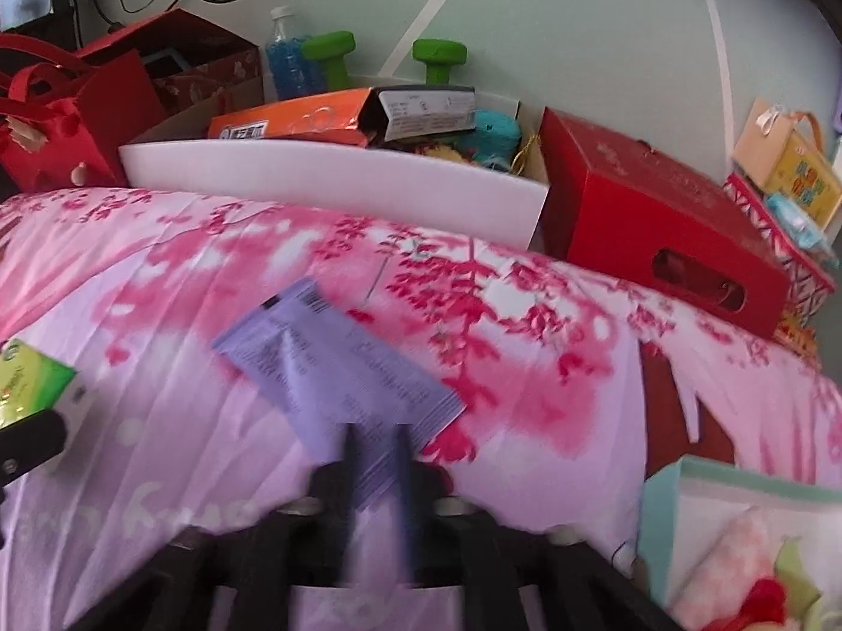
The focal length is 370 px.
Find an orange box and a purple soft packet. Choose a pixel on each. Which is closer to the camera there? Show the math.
Orange box: at (299, 121), depth: about 25.4 cm
Purple soft packet: at (336, 370), depth: about 16.2 cm
Comparison: 16.2 < 25.4
Closer: purple soft packet
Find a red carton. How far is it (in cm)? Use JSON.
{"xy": [659, 226], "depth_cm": 24.8}
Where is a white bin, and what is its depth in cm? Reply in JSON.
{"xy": [329, 184], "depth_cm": 26.2}
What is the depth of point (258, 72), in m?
0.463
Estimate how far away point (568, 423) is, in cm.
15.2
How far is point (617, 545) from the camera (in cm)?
11.4
